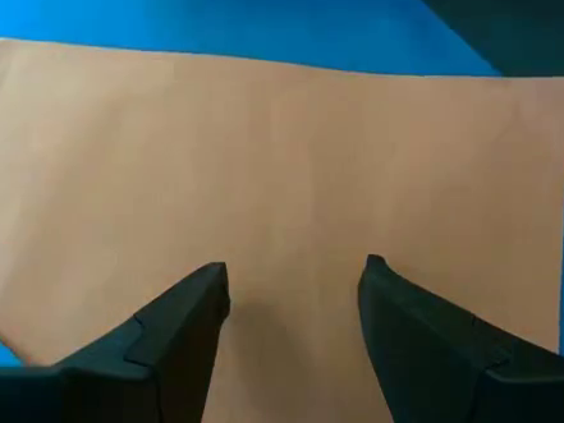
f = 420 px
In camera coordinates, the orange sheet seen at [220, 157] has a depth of 5.1 inches.
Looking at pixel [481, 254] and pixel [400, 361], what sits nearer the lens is pixel [400, 361].
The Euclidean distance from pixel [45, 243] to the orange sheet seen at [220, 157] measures 2.5 inches.
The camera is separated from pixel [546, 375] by 2.3 inches.
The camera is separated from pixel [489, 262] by 4.5 inches.
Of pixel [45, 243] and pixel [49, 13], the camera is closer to pixel [45, 243].
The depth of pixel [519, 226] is 4.5 inches.
